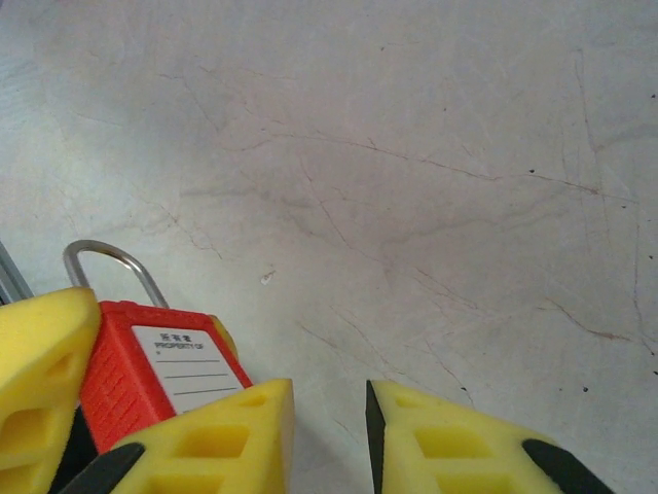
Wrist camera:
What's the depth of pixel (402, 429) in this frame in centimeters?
The camera is 6.7 cm from pixel (402, 429).
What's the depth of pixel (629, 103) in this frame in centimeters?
The camera is 15.0 cm from pixel (629, 103).
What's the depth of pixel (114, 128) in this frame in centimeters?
The camera is 32.3 cm from pixel (114, 128).
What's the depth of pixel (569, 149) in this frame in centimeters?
The camera is 15.9 cm from pixel (569, 149).
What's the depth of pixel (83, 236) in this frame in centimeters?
The camera is 33.0 cm from pixel (83, 236).
